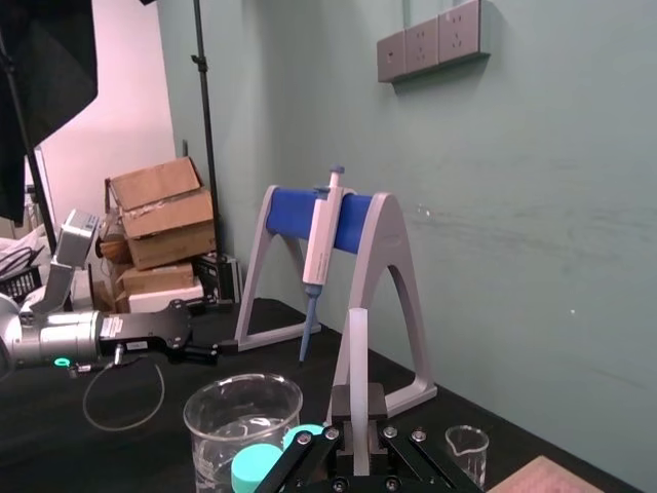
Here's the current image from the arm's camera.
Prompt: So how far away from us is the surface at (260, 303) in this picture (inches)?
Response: 35.6

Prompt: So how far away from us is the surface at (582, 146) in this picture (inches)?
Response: 23.7

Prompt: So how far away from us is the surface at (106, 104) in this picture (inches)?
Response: 91.0

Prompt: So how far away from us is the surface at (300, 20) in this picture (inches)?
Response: 45.2

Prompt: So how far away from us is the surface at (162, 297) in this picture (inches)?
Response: 67.0

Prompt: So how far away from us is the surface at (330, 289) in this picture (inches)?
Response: 48.7

